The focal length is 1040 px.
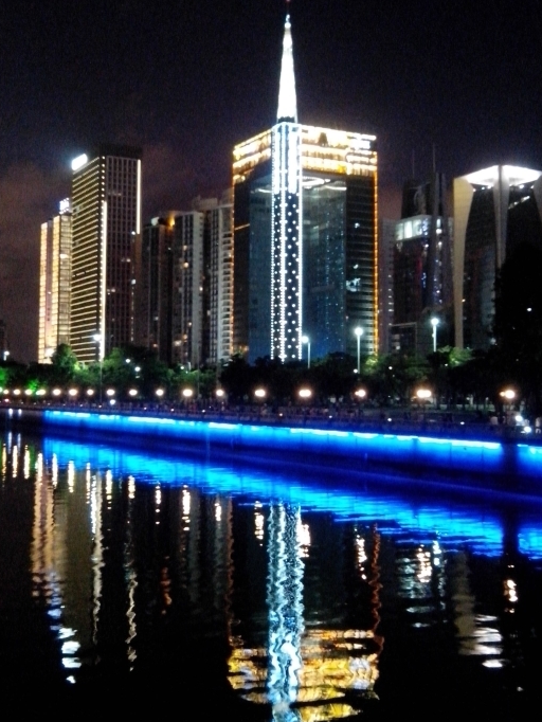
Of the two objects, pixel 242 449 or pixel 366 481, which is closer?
pixel 366 481

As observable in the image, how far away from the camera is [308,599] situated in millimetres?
27641

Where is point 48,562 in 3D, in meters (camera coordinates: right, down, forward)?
(-7.13, 6.45, 33.99)

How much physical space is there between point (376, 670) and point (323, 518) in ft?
81.2

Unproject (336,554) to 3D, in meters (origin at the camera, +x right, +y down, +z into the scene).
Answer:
(2.18, 6.44, 35.08)

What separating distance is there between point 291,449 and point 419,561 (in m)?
39.5

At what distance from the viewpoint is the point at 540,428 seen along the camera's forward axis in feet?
178

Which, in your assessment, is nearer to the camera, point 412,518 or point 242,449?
point 412,518

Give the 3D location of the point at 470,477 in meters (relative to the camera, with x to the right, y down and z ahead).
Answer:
(10.28, 6.02, 53.64)

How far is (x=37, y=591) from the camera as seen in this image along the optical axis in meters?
29.0

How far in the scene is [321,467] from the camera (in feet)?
221

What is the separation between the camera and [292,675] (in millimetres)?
19922

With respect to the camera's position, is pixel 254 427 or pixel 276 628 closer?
pixel 276 628

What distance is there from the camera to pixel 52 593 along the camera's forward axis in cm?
2867

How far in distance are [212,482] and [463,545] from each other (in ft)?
93.2

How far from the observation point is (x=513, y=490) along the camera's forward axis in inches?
1977

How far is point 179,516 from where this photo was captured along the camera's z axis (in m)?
46.7

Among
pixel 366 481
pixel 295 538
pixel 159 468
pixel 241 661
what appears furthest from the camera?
pixel 159 468

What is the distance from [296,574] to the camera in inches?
1245

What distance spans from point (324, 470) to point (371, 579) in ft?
119

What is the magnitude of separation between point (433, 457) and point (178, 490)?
1417 centimetres

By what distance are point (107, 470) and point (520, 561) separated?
43198 millimetres

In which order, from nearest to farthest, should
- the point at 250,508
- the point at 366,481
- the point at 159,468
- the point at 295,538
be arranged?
the point at 295,538 → the point at 250,508 → the point at 366,481 → the point at 159,468
